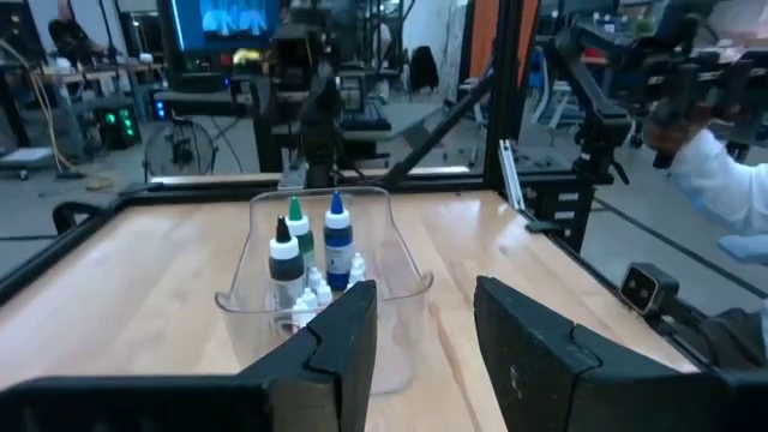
Query: Please report the left/right offset of the purple nozzle located at (337, 205) from the gripper. Use cm.
Result: 6.5 centimetres left, more or less.
Query: Quick check: fingertips to the purple nozzle located at (337, 205), along the approach axis, how far in cm?
Result: 30.6 centimetres forward.
